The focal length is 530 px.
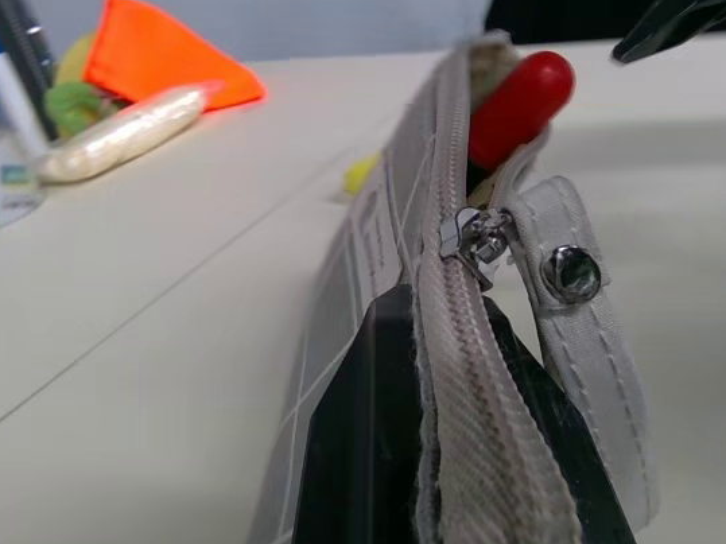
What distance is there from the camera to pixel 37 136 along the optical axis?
52.7 cm

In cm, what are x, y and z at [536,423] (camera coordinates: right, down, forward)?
(2.1, 1.8, 6.3)

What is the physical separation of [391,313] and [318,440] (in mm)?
20

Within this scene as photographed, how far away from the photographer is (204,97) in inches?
22.13

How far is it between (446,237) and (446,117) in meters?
0.042

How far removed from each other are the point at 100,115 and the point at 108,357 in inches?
15.76

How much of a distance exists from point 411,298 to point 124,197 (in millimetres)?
399

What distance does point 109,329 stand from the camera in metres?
0.265

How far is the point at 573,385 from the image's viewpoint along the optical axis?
71 mm

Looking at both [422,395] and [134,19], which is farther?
[134,19]

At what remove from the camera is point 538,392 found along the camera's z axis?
6.8 cm

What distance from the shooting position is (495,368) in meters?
0.065

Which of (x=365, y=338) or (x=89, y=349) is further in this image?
(x=89, y=349)

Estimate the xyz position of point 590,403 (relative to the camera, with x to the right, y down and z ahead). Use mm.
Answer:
(31, 18, 72)

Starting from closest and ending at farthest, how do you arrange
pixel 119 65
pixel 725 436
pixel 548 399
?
pixel 548 399
pixel 725 436
pixel 119 65

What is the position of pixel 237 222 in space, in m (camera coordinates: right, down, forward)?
(-0.080, -0.032, 0.343)

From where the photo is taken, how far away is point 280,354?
8.77 inches

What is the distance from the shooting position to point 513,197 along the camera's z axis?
0.239 feet

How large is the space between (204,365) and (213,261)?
0.301 ft

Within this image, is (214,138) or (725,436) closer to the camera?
(725,436)

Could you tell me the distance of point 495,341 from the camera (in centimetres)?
6.9

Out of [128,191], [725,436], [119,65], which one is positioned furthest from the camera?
[119,65]

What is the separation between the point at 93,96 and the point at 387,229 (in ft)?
1.750
